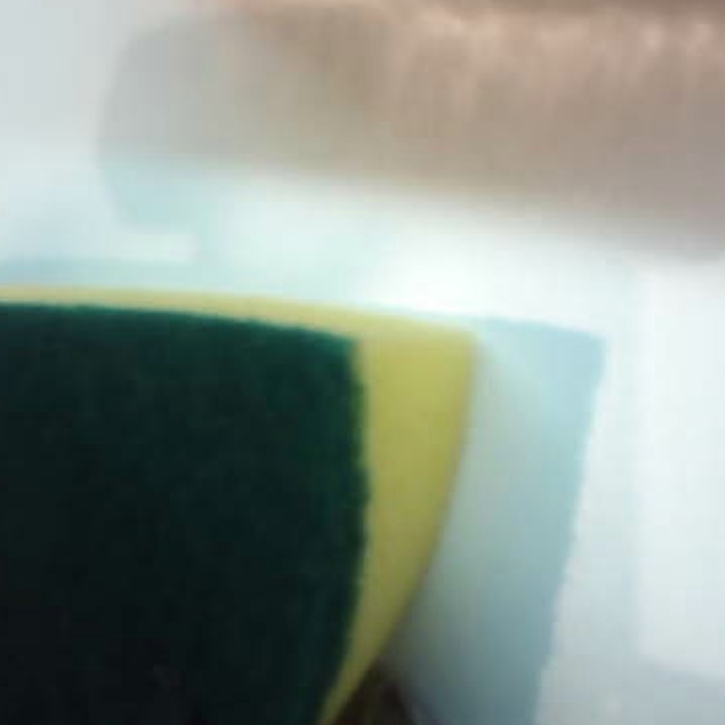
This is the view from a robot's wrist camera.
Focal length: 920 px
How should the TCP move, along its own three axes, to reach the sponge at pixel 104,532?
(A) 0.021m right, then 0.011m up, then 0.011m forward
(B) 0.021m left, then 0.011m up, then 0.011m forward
B
